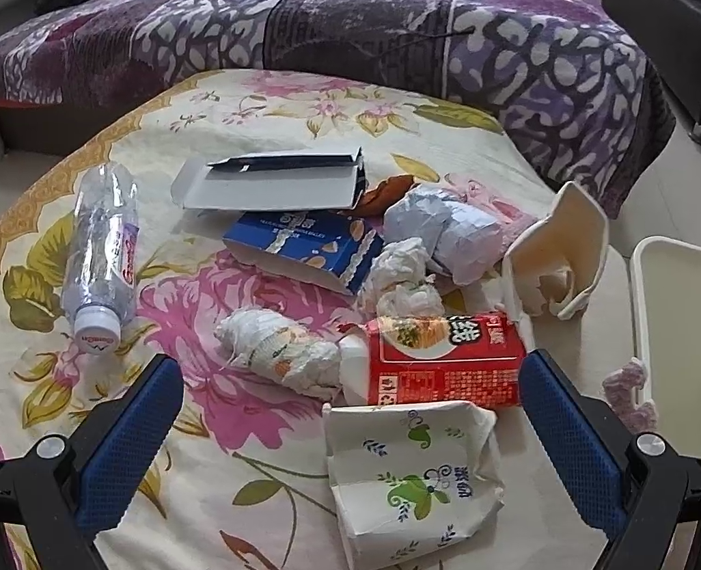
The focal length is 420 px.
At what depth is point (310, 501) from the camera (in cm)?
19.6

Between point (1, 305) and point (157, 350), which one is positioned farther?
point (1, 305)

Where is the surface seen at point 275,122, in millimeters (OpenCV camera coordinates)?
(-79, -168, 412)

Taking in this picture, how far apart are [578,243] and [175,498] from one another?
257 millimetres

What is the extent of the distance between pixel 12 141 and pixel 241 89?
1.097 metres

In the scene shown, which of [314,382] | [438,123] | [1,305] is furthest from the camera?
[438,123]

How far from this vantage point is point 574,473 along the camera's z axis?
77mm

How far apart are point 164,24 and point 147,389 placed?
709 mm

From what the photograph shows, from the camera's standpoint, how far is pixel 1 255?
1.037 ft

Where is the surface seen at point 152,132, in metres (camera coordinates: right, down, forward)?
(-0.230, -0.171, 0.426)

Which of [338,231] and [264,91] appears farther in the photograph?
[264,91]

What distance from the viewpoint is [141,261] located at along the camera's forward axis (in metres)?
0.308

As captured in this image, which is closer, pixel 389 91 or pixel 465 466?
pixel 465 466

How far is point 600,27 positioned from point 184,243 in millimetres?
586

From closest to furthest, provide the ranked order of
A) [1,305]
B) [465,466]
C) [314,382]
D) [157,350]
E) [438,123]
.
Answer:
1. [465,466]
2. [314,382]
3. [157,350]
4. [1,305]
5. [438,123]

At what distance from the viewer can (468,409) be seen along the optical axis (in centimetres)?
18.0

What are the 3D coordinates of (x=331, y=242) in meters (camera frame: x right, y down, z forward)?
(-0.013, -0.029, 0.284)

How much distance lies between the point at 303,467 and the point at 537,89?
1.576ft

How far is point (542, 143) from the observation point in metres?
0.472

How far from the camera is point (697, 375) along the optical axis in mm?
221

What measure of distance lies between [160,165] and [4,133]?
1.154 m

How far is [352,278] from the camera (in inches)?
10.80

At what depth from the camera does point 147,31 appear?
571 mm
